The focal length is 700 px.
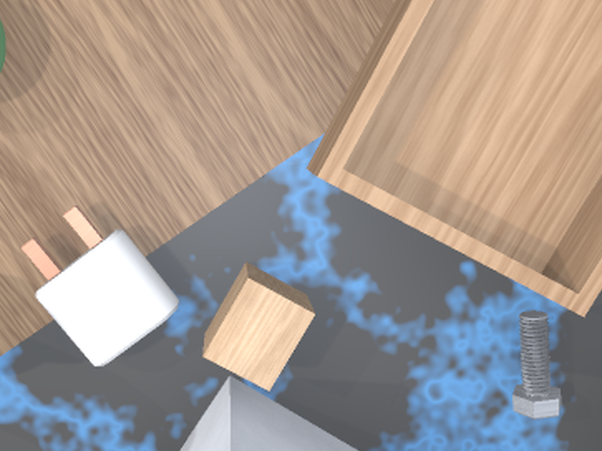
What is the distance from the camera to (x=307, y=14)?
0.29m

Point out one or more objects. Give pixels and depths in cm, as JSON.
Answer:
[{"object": "bolt", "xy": [536, 370], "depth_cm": 30.8}, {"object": "tray", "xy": [554, 60], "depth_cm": 29.9}, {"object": "block", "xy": [257, 327], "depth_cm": 27.6}, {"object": "plug", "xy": [101, 290], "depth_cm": 27.5}]

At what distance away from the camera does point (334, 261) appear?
1.003 ft

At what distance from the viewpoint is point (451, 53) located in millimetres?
294

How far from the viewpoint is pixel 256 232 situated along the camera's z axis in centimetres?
30.0
